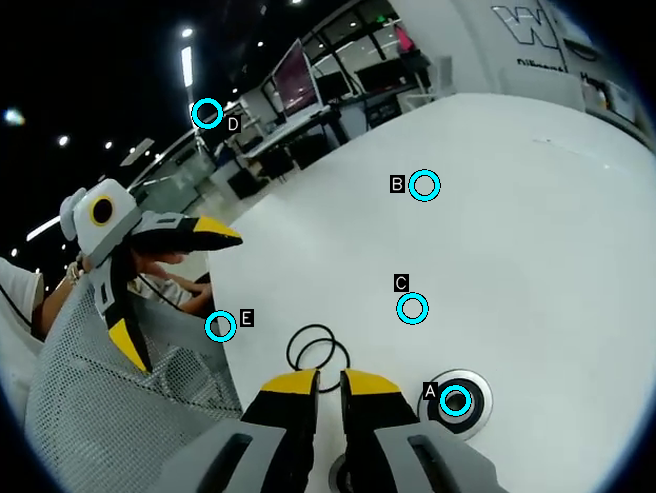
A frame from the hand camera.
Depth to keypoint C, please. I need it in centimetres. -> 15.4 centimeters
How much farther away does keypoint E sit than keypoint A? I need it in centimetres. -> 15.2 centimeters
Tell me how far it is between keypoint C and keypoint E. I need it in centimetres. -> 21.3 centimeters
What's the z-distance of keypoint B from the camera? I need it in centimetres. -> 26.0 centimeters
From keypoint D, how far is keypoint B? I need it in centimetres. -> 553.3 centimeters
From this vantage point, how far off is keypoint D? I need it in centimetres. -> 390.3 centimeters
